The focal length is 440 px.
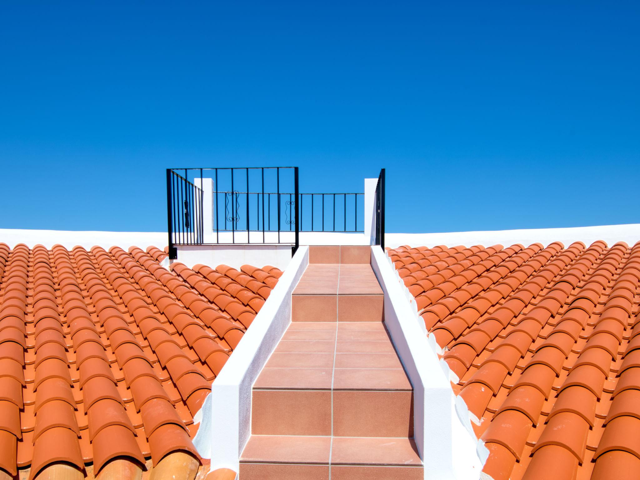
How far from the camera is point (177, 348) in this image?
12.9ft

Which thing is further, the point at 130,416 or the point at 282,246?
the point at 282,246

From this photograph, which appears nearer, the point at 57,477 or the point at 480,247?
the point at 57,477

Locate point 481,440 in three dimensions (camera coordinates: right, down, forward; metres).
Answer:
(0.99, 1.23, 2.67)

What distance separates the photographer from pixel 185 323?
4.50 metres

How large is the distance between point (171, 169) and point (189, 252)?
1362mm

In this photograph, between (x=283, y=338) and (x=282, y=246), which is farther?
(x=282, y=246)

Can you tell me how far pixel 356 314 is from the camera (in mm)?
4750

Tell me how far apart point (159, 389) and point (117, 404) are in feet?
1.00

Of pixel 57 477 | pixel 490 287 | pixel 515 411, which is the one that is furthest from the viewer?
pixel 490 287

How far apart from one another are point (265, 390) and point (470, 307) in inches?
109

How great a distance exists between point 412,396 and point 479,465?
23.9 inches

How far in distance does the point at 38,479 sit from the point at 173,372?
3.99 feet

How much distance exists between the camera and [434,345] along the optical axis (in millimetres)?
3898

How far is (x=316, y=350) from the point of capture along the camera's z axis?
387cm

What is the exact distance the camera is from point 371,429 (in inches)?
120

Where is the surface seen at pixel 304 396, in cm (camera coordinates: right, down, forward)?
(-11, 111, 309)

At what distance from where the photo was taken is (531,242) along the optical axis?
8273mm

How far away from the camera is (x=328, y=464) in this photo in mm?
2668

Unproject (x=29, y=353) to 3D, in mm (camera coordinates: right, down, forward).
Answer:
(-2724, 1065, 4086)

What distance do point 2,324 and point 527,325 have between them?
17.2 ft

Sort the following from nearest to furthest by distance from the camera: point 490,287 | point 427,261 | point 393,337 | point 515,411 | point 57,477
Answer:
point 57,477, point 515,411, point 393,337, point 490,287, point 427,261

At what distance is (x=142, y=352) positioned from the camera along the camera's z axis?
12.8 ft
